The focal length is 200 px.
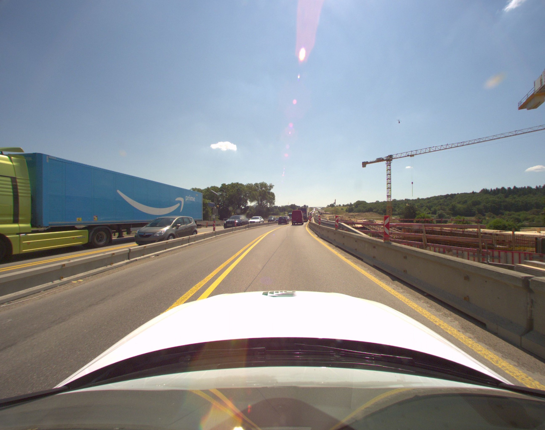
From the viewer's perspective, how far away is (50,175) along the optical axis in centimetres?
839

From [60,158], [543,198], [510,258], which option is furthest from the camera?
[543,198]

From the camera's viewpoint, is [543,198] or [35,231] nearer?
[35,231]

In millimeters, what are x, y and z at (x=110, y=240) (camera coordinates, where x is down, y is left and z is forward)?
(1428, 8952, 10985)

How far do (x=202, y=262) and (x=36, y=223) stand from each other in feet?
22.7

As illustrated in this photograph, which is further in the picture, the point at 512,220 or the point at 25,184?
the point at 512,220

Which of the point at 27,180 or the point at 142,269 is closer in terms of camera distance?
the point at 142,269

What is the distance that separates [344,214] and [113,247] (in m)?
12.0

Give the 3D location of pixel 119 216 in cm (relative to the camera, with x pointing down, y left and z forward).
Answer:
(14, 881, 1146)

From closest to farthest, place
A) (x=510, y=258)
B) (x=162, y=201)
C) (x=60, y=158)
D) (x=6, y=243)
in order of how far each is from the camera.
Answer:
1. (x=6, y=243)
2. (x=60, y=158)
3. (x=162, y=201)
4. (x=510, y=258)

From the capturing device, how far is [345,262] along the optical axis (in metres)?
6.56

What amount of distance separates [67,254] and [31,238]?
1343mm

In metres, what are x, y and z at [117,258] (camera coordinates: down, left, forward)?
(1.37, 4.87, 6.26)

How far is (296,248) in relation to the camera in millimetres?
9224

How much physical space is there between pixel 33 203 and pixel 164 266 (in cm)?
627

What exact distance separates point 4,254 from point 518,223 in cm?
9690

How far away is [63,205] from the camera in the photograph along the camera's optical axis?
8696 millimetres

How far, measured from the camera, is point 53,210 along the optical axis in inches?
331

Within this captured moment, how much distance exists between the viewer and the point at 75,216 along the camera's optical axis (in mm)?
9169

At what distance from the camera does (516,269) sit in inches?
263

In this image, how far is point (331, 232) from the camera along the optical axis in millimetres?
11351

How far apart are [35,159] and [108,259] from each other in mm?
6670

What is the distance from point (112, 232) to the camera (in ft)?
36.5
